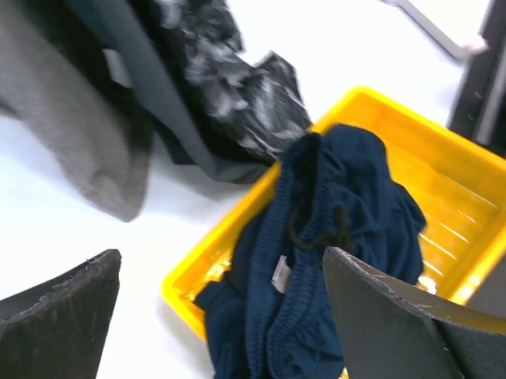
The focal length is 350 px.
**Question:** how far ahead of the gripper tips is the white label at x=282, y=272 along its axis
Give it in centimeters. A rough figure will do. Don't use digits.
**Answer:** ten centimetres

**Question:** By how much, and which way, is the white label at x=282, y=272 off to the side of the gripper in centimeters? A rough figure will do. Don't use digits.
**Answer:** right by six centimetres

